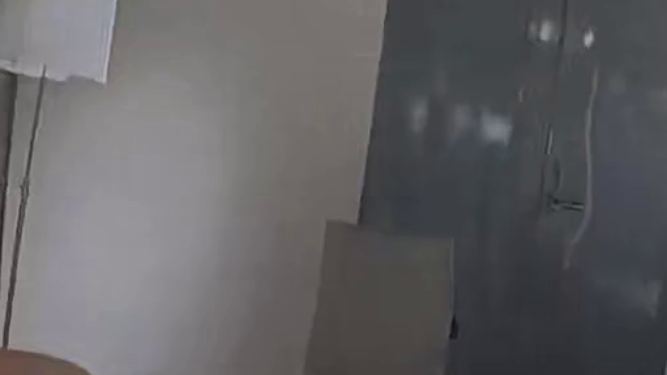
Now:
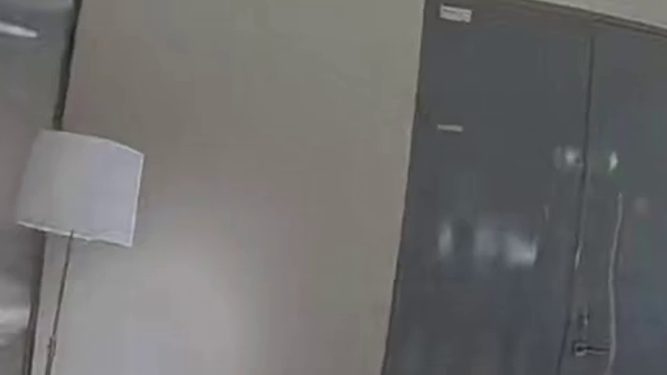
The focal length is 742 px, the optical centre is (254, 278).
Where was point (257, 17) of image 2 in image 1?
out of view
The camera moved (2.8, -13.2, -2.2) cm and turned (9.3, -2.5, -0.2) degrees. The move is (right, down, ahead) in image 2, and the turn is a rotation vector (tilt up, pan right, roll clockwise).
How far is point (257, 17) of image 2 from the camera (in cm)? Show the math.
Match in image 1: out of view, so can't triangulate
Estimated depth ~ 280.6 cm
